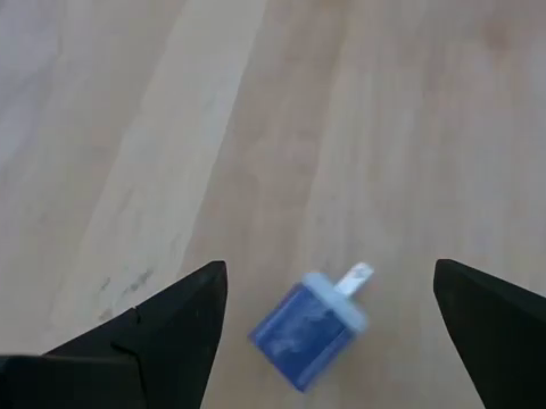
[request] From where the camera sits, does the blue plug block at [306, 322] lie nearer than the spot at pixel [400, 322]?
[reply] Yes
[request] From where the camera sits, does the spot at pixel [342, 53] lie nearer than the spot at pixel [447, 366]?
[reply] No
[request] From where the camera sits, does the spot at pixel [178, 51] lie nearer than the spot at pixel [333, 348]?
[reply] No
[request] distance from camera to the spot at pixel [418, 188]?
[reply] 17.4 cm
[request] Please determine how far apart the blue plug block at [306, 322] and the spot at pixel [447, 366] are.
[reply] 7.0 cm
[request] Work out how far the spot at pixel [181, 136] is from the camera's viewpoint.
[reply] 18.5 cm
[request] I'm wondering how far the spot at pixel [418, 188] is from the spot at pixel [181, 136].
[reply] 11.8 cm
